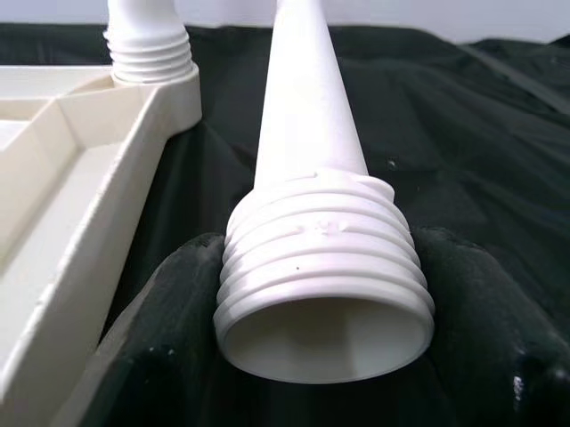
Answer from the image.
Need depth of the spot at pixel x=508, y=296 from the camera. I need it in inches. 2.4 in.
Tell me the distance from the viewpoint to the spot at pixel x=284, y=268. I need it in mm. 66 mm.
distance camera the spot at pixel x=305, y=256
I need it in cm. 6.7 cm.
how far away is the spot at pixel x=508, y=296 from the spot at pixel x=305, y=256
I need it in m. 0.036 m.
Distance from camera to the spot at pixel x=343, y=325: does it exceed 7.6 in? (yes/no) No.
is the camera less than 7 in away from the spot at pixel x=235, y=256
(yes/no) Yes.
